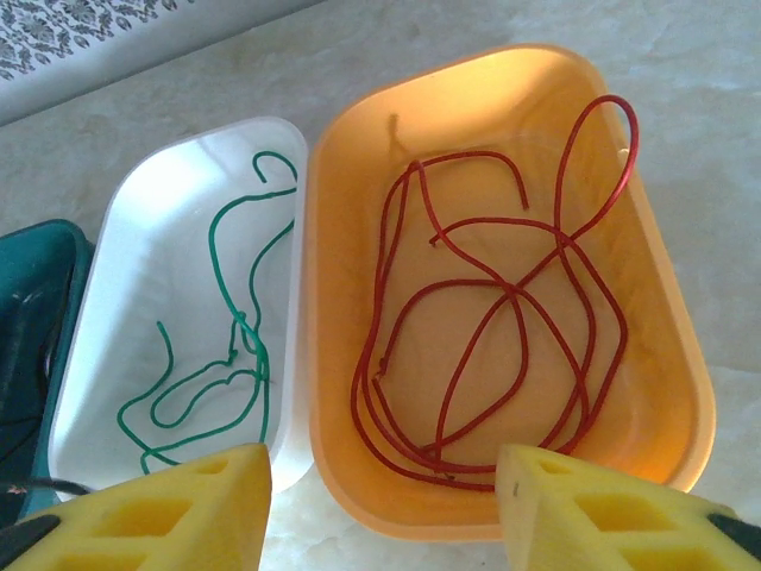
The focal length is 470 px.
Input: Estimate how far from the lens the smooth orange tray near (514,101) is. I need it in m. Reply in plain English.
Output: Maybe 0.284m.
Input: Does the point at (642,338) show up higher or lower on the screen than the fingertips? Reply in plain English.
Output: In the frame, the point at (642,338) appears higher than the fingertips.
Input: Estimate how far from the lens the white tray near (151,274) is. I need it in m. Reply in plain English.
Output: Maybe 0.354m.
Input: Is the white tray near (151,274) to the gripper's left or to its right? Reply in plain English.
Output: I'd say left.
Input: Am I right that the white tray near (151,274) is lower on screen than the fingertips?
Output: No.
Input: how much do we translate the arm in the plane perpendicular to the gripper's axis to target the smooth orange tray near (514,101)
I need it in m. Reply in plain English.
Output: Move 0.082m to the right and 0.053m up.
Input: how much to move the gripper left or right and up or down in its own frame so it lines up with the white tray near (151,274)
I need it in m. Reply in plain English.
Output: Move the gripper 0.174m to the left and 0.070m down.
